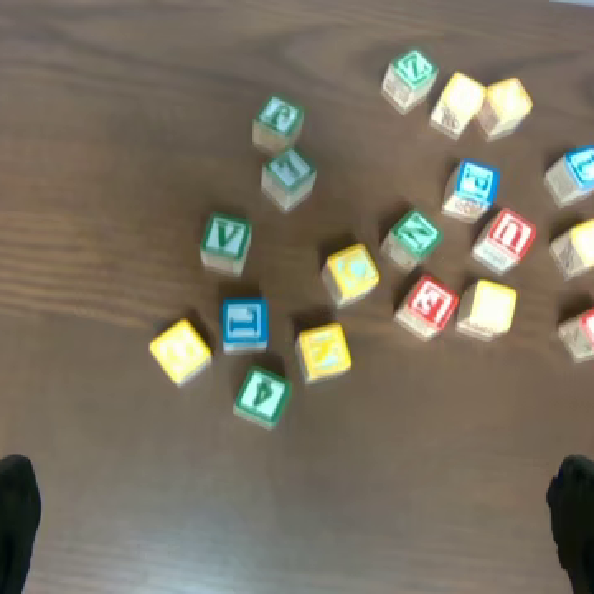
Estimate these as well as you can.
Operator: Can you say whether moving the gripper left would take it toward the blue-faced cube at pixel column 474, row 179? Return a boolean.
Robot: False
Operator: From the yellow block at pixel column 324, row 345, is the gripper toward the left or right edge of the image?
Robot: Left.
Operator: Which way does the yellow block at pixel column 324, row 345 have to go in the picture to reach the blue-faced cube at pixel column 474, row 179? Up or down?
Robot: Up.
